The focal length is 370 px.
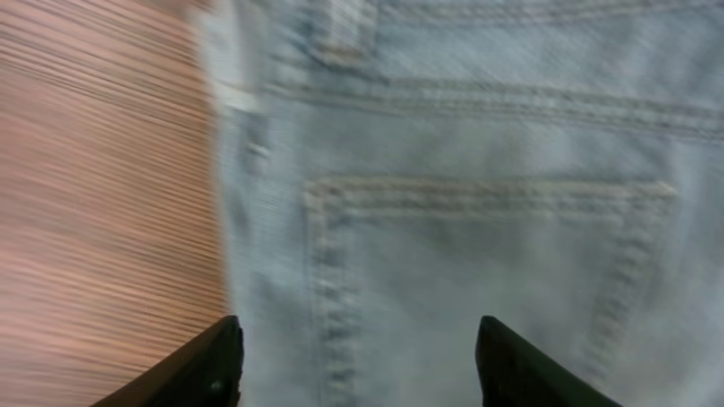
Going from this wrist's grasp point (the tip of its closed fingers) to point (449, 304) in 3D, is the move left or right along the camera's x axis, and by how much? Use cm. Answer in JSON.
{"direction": "right", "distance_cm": 4.4}

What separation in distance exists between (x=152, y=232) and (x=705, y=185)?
10.89 inches

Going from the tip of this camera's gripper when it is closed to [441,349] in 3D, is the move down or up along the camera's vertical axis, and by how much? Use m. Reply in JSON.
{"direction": "down", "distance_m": 0.040}

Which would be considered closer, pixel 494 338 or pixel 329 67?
pixel 494 338

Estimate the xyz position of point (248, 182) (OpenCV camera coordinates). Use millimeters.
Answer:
(-45, -9, 144)

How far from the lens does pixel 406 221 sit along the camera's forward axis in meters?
0.16

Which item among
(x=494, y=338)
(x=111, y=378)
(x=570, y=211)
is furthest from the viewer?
(x=570, y=211)

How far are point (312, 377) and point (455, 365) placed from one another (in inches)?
2.90

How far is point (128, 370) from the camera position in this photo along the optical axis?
15.0cm

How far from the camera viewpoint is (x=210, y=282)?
0.15 m

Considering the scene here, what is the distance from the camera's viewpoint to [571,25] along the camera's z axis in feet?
0.52

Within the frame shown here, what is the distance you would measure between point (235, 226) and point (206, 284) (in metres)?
0.03

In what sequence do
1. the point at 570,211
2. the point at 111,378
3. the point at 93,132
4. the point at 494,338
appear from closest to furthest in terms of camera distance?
the point at 494,338 < the point at 93,132 < the point at 111,378 < the point at 570,211

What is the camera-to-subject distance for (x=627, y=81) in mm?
173

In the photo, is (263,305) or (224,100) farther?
(263,305)

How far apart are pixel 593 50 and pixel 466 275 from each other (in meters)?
0.12

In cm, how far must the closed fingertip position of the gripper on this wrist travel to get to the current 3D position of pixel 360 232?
6.8

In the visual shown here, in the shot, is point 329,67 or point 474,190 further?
point 474,190

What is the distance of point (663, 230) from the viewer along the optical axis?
0.20 m

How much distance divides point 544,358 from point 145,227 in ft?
0.45

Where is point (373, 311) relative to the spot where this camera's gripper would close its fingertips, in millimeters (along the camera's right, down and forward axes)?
(6, 16, 76)

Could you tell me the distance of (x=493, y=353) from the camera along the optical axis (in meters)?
0.08

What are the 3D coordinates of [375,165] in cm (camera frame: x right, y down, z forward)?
(0.5, -1.6, 15.4)

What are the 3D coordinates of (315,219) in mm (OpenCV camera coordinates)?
(-20, 6, 154)

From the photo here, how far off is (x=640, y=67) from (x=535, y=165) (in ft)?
0.23

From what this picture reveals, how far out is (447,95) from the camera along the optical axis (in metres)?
0.15

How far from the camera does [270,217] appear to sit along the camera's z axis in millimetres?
150
